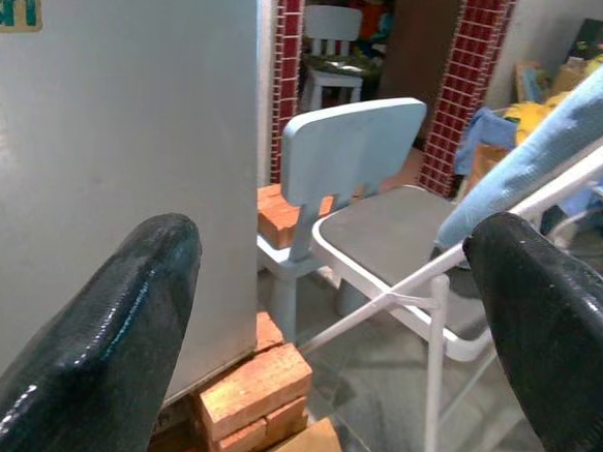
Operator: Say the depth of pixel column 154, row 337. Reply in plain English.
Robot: Along the camera's viewing axis, pixel column 154, row 337 is 7.3cm out.
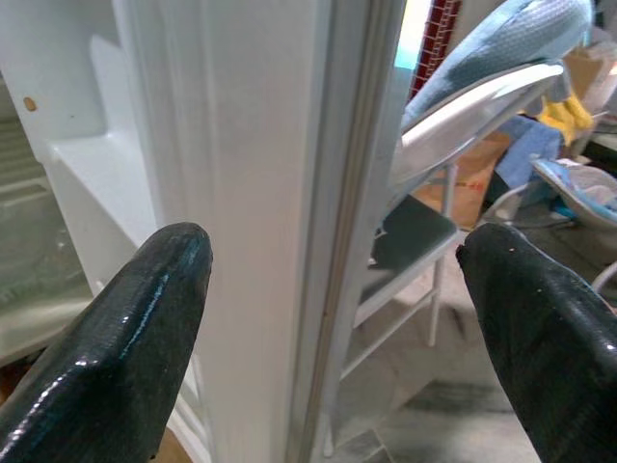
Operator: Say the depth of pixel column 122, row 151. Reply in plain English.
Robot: Along the camera's viewing axis, pixel column 122, row 151 is 45.3cm out.
